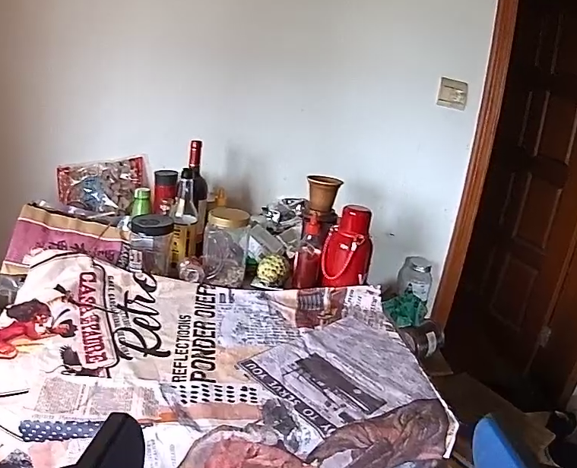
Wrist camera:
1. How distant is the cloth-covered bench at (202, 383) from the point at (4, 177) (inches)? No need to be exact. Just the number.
35
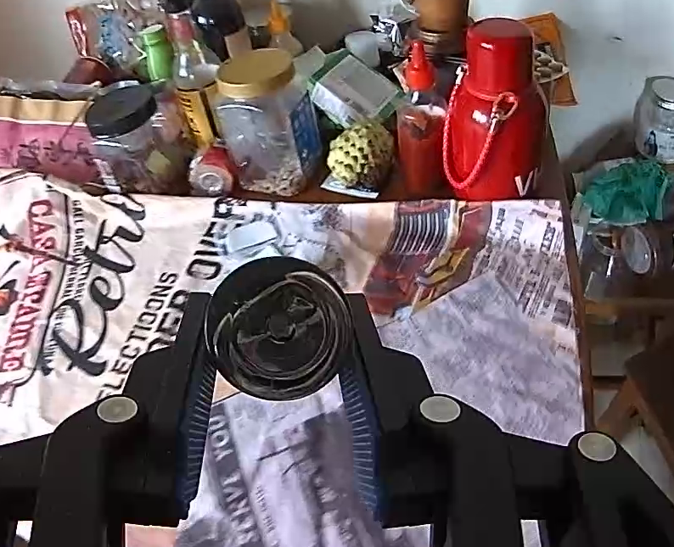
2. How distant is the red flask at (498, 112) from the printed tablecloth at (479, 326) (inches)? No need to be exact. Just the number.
7
